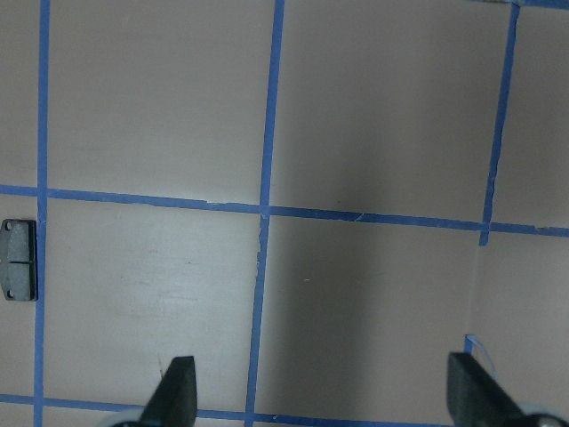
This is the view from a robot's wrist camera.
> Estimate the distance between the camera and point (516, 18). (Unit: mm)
Looking through the camera, point (516, 18) is about 429 millimeters away.
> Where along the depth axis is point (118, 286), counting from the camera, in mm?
The distance between the camera and point (118, 286) comes out to 454 millimeters.
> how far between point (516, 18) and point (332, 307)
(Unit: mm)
The real-world distance between point (516, 18) and point (332, 307) is approximately 364 millimeters.
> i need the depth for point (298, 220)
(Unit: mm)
Along the camera's viewing axis, point (298, 220) is 449 millimeters out.
